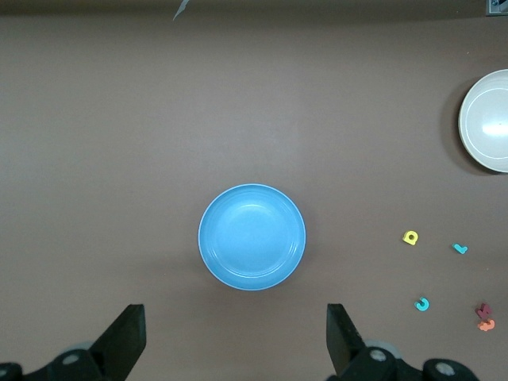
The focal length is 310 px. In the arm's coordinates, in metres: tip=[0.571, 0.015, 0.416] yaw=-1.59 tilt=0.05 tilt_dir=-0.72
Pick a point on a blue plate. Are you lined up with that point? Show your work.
Blue plate: at (251, 236)
Where the gripper would land: (244, 216)
Error right in the image ≈ 0.013 m
Error up in the image ≈ -0.038 m
Image right, in the arm's axes = (cos(yaw), sin(yaw)) = (cos(-1.59), sin(-1.59)) = (-0.019, -1.000)
Image up, in the arm's axes = (-sin(yaw), cos(yaw)) = (1.000, -0.019)
Move = error right × image right + error up × image up = 0.013 × (-0.019, -1.000) + (-0.038) × (1.000, -0.019) = (-0.038, -0.012) m
Goal = tip + move = (0.571, 0.015) + (-0.038, -0.012) = (0.533, 0.003) m
Distance to move = √((-0.038)² + (-0.012)²) = 0.040 m
Lined up (within 0.02 m)? 0.040 ≥ 0.02, so no
